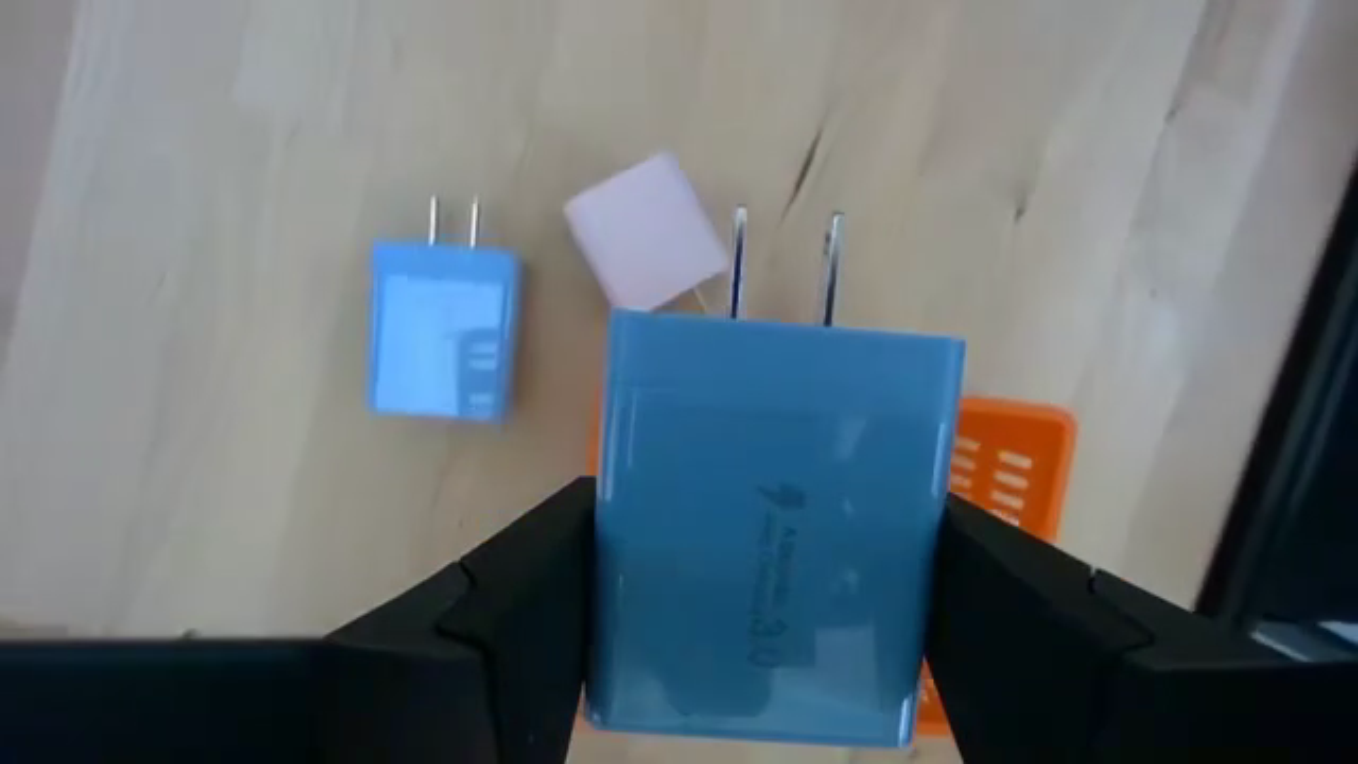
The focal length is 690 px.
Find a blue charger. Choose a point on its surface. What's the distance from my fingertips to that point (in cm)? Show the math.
Where the fingertips would meet: at (749, 509), depth: about 11.0 cm
Blue charger: at (446, 285), depth: about 21.1 cm
Forward = object depth - fingertip depth = 21.1 - 11.0 = 10.1 cm
Right of the fingertips: about -8.3 cm
Down from the fingertips: about -5.1 cm
Distance = sqrt(forward^2 + right^2 + down^2) = sqrt(10.1^2 + (-8.3)^2 + (-5.1)^2) = 14.0 cm
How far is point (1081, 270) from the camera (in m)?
0.274
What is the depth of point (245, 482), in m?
0.235
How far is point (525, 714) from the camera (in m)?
0.070
